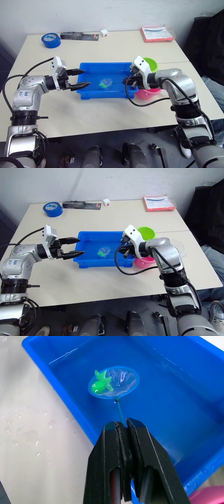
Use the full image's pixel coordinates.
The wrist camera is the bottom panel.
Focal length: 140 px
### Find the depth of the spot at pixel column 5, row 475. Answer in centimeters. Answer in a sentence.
The spot at pixel column 5, row 475 sits about 20.0 cm away.

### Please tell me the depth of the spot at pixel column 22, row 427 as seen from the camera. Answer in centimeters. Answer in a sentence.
It's roughly 23.0 cm from the lens.

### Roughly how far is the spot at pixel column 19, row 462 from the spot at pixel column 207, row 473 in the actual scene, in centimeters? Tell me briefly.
About 24.5 cm, straight-line.

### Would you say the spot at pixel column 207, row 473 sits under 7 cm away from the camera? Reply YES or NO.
NO

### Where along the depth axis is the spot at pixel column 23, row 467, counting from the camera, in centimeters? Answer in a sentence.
I'd estimate 20.5 cm.

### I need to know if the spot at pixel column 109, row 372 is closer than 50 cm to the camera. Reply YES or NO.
YES

